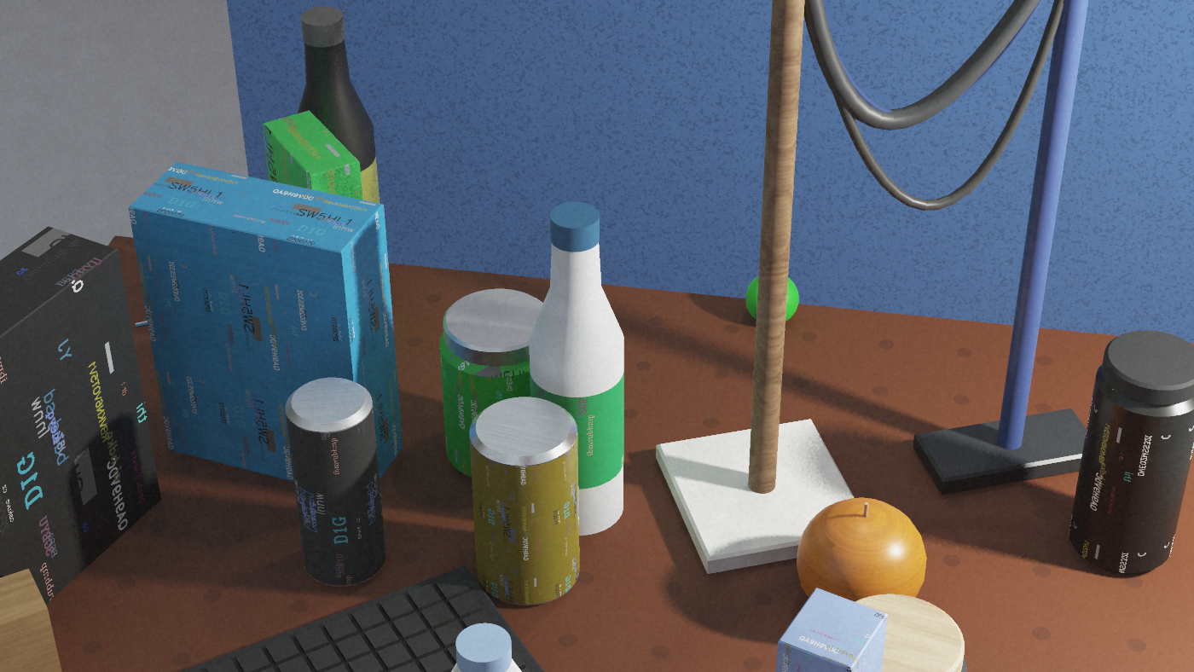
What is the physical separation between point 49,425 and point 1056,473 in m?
0.663

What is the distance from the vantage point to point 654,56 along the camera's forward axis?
1.819 metres

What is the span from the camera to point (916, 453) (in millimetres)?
1400

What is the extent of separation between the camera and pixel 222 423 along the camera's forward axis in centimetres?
137.4

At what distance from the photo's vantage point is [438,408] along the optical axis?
1446 millimetres

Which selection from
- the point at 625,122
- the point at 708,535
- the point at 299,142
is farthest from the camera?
the point at 625,122

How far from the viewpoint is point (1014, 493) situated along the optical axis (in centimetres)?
136.8

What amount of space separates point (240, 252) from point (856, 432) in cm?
44.8

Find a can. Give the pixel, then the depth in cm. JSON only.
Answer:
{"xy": [525, 500], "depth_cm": 122.6}

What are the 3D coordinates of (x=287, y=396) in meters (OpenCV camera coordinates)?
(-0.204, 0.040, 1.337)

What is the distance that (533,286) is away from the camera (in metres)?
1.571

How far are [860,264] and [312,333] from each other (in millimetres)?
750

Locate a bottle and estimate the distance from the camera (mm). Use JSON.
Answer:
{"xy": [582, 362], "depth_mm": 1254}

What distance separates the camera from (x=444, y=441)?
1.417m

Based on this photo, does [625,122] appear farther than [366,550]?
Yes

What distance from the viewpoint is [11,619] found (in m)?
1.196

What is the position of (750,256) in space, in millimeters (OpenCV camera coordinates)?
(145, -76, 1924)

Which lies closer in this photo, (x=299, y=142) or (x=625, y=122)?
(x=299, y=142)

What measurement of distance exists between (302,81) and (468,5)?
18.9 centimetres
